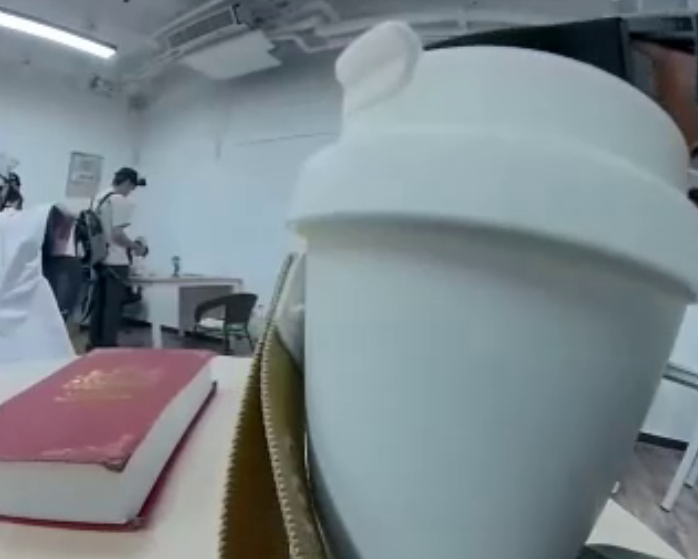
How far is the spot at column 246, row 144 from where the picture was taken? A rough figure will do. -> 378 centimetres or so.
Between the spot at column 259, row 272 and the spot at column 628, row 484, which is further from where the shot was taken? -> The more distant is the spot at column 259, row 272.
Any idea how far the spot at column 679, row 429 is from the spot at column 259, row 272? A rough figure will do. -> Around 426 centimetres, point to point.
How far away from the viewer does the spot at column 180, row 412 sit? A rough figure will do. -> About 29 centimetres.
